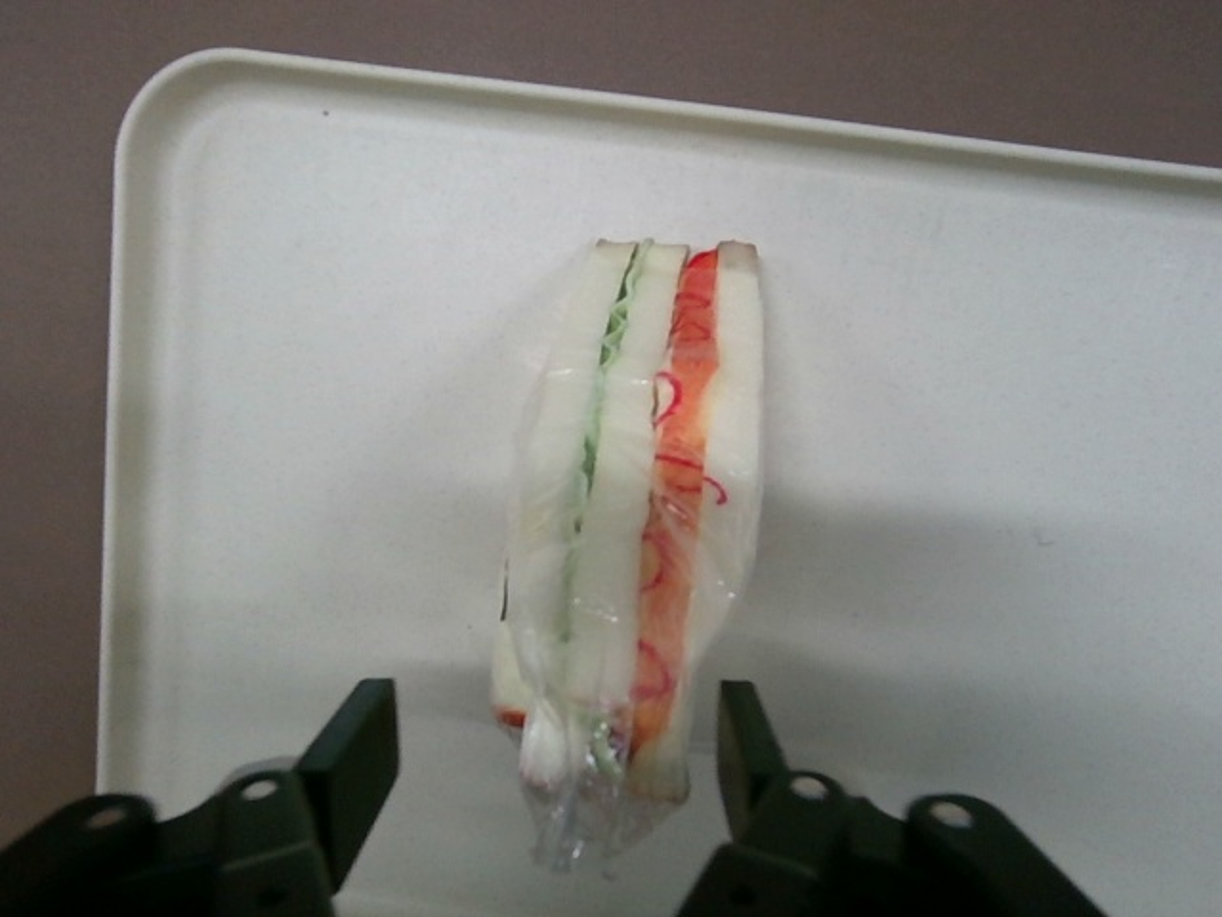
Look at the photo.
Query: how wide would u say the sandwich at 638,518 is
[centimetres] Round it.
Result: 5
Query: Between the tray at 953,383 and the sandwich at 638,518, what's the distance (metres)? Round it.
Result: 0.12
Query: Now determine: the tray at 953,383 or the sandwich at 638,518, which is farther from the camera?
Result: tray
